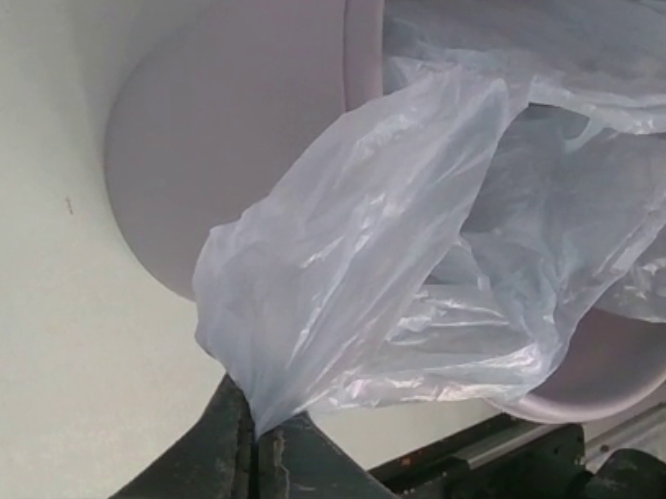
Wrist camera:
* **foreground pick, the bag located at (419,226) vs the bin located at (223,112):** The bag.
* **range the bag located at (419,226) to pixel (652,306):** 20.2 cm.
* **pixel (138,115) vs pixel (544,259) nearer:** Pixel (544,259).
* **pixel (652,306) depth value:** 29.7 cm.
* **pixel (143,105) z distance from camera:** 38.0 cm.
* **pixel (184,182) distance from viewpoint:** 33.9 cm.
